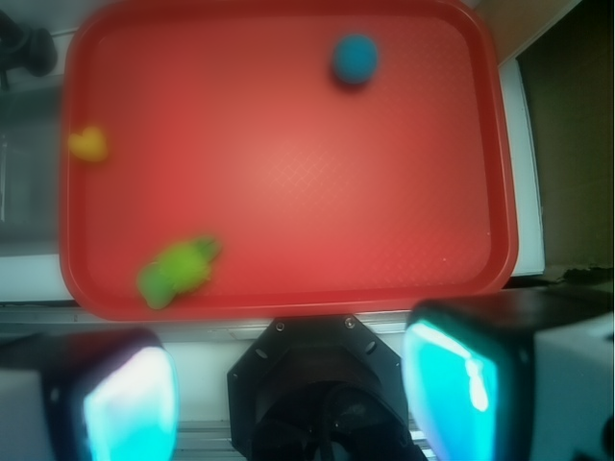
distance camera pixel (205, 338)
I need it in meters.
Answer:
0.272 metres
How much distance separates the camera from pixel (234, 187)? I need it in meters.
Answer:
0.280 metres
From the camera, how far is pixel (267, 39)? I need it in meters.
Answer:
0.289 metres
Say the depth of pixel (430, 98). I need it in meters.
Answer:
0.287 metres
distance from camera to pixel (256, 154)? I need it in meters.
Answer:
0.282 metres
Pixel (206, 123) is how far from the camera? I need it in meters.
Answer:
0.283 metres
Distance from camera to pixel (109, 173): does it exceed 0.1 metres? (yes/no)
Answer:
yes
